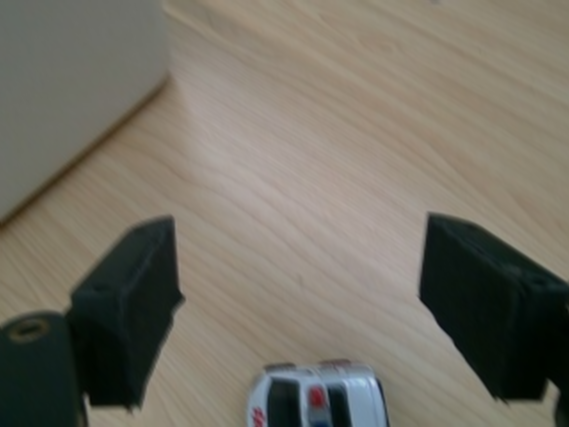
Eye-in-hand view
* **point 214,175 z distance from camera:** 9.7 inches
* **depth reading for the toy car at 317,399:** 6.3 inches
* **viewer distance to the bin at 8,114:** 6.6 inches
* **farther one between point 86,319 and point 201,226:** point 201,226
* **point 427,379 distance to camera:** 8.1 inches
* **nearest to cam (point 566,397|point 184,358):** point 566,397
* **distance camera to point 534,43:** 12.9 inches
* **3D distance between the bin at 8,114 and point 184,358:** 5.6 inches
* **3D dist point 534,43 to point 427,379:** 11.5 inches
